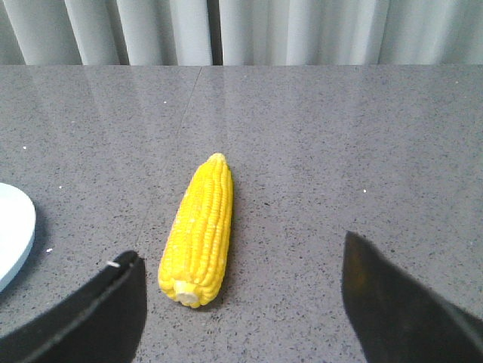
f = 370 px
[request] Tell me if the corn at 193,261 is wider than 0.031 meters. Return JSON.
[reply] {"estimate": true}
